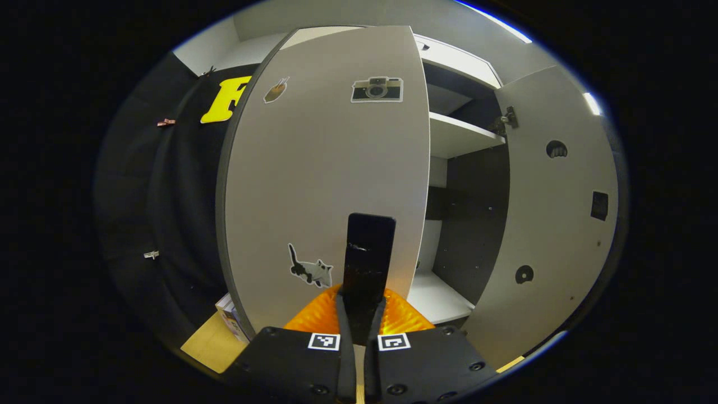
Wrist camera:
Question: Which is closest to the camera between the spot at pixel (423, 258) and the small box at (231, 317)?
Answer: small box at (231, 317)

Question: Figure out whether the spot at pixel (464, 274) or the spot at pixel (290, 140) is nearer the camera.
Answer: spot at pixel (290, 140)

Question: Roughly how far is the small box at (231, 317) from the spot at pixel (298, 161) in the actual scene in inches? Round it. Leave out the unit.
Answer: 20

